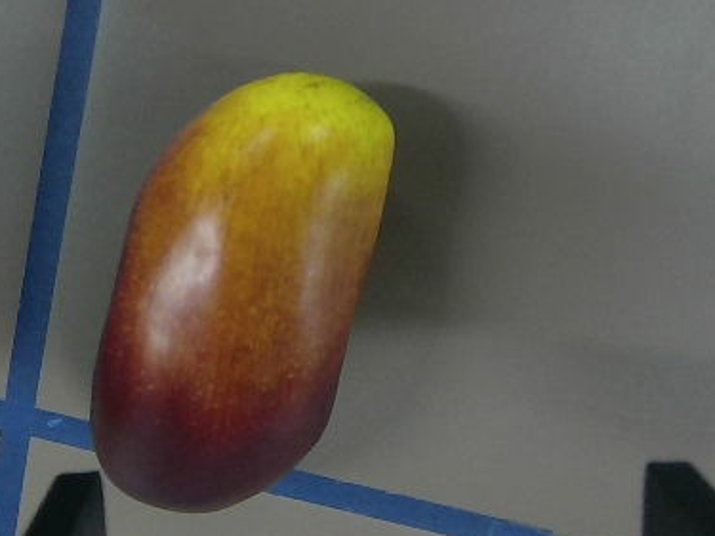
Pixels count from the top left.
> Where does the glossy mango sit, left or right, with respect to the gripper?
Pretty sure it's left.
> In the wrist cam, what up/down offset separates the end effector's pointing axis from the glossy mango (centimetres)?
That's 2.5 cm up, gripper frame.
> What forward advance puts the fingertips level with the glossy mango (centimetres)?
Roughly 4.3 cm.
